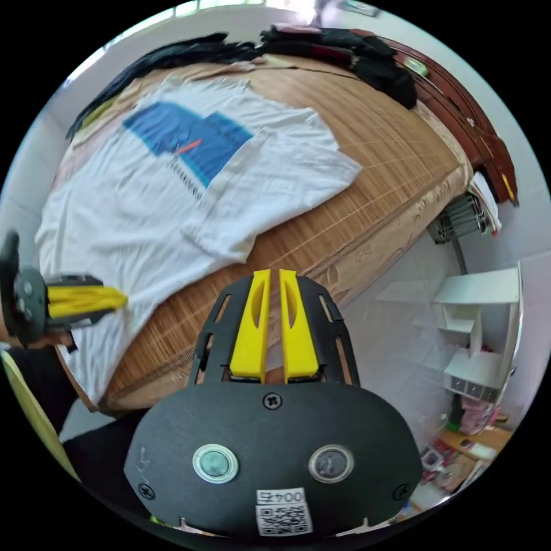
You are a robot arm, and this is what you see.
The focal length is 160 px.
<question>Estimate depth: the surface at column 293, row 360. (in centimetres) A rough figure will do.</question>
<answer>6 cm</answer>
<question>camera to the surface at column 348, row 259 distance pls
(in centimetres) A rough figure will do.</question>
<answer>26 cm</answer>
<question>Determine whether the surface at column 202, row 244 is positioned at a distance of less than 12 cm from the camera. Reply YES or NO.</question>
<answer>NO</answer>
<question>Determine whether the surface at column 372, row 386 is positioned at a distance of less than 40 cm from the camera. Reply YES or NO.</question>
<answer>NO</answer>
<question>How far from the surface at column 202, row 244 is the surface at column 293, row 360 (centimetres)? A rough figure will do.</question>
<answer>21 cm</answer>
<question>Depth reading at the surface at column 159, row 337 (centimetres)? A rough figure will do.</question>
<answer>20 cm</answer>
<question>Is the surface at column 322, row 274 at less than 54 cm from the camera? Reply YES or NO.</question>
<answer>YES</answer>
